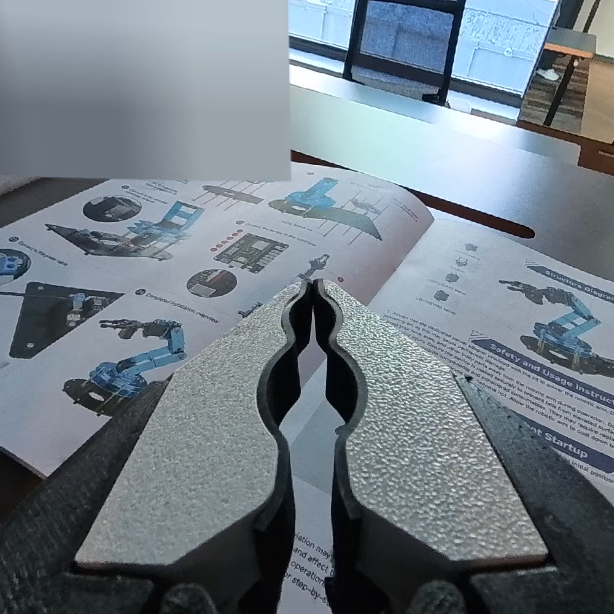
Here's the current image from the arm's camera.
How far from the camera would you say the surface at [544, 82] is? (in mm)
2470 millimetres.
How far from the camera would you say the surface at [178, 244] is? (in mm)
290 millimetres.
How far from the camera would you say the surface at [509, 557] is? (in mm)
63 millimetres.
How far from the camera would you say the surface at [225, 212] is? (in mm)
325 millimetres.
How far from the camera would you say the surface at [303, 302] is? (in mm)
124 millimetres.
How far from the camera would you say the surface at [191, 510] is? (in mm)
70 millimetres.
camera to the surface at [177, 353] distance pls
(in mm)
Looks like 217 millimetres.
